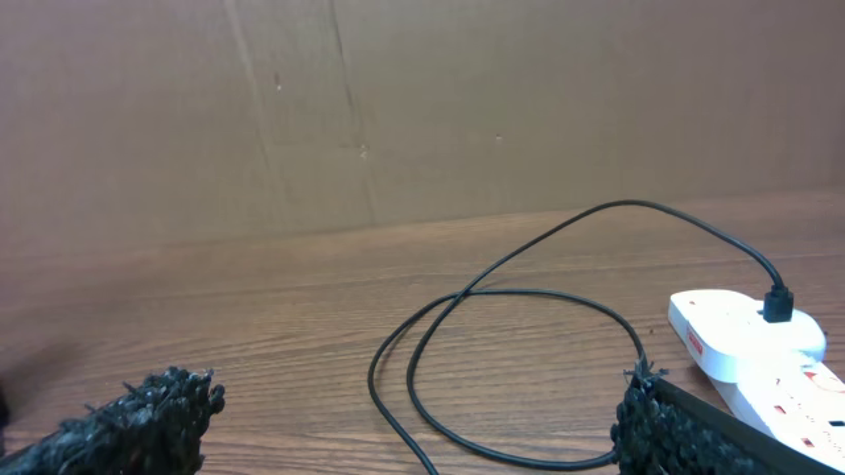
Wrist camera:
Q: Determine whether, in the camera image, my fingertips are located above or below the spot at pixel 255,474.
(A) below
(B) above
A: (B) above
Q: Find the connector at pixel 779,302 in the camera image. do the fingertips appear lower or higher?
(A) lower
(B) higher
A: (A) lower
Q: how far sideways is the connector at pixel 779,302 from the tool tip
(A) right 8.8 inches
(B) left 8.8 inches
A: (A) right 8.8 inches
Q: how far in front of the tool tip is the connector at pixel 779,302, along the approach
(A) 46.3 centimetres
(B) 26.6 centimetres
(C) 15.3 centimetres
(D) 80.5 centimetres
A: (C) 15.3 centimetres
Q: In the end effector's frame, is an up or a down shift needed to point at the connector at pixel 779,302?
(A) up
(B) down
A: (B) down
